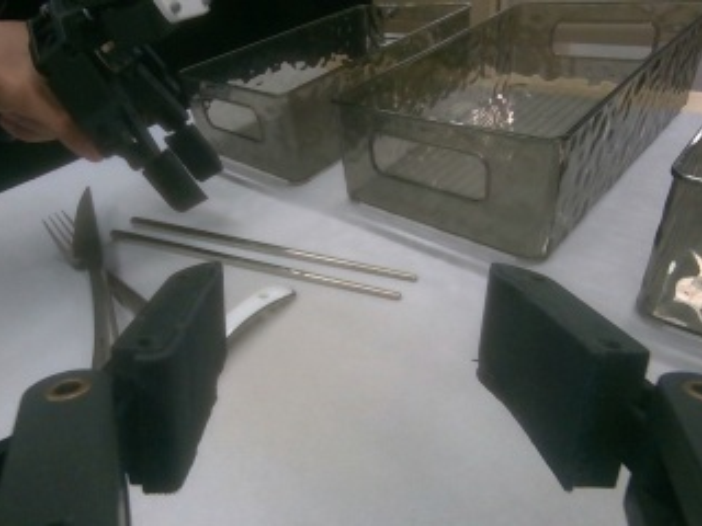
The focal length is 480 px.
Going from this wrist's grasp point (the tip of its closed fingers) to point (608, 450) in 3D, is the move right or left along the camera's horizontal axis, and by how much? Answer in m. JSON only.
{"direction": "right", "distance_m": 0.041}

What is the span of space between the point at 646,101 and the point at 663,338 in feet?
0.55

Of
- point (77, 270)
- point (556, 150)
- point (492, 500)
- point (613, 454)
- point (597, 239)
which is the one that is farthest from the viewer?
point (77, 270)

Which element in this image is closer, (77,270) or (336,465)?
(336,465)

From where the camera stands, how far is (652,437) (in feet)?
0.23

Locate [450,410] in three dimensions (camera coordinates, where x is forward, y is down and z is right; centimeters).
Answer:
(21.4, 6.5, 4.4)

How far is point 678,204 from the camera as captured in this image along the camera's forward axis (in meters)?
0.20

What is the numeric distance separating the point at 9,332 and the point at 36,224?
14.5cm

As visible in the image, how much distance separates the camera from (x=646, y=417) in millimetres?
73

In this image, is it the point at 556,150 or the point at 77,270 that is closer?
the point at 556,150

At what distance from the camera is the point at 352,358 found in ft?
0.80

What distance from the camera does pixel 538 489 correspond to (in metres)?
0.18

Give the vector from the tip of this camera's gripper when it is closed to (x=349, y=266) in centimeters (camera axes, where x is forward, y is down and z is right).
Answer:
(18.8, -0.5, 0.0)

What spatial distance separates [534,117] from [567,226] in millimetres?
181

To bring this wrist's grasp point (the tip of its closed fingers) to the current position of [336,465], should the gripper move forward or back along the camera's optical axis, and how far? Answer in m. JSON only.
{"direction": "forward", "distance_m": 0.087}

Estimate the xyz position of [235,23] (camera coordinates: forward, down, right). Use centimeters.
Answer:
(111.7, -57.5, -27.6)

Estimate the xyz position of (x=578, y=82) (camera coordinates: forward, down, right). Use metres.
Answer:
(0.452, -0.165, 0.206)

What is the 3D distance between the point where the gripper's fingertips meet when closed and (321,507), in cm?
11.7

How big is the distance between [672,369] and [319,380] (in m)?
0.16

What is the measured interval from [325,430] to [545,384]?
0.479 feet

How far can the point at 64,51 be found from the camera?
9.64 inches

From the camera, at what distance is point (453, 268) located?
28.8 centimetres

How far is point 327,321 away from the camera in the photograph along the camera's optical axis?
266 mm

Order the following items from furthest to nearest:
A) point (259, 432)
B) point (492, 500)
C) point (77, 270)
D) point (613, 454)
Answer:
1. point (77, 270)
2. point (259, 432)
3. point (492, 500)
4. point (613, 454)

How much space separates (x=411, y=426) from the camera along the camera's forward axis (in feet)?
0.69

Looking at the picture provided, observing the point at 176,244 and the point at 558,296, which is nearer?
the point at 558,296

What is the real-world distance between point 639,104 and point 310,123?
0.716 ft
